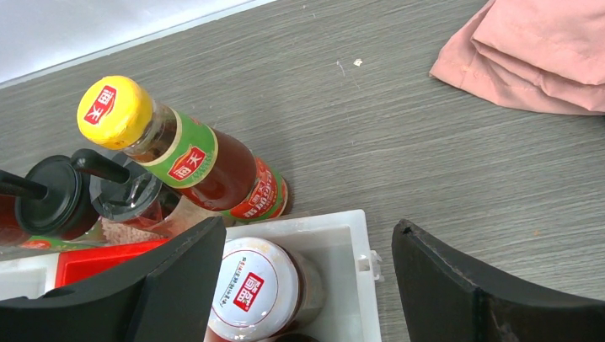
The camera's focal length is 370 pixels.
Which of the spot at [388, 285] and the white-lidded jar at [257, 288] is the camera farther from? I'd go with the spot at [388, 285].
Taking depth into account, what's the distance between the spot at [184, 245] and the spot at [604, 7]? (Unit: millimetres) Roughly 301 mm in a straight line.
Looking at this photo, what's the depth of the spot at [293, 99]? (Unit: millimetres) I'd estimate 360 mm.
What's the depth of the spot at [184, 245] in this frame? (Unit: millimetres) The depth is 111 mm.
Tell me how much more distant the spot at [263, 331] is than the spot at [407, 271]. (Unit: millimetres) The spot at [263, 331] sits 77 mm further back.
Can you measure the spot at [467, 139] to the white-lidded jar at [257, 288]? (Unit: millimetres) They're about 208 mm apart.
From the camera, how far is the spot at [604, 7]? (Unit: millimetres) 239 mm from the camera.
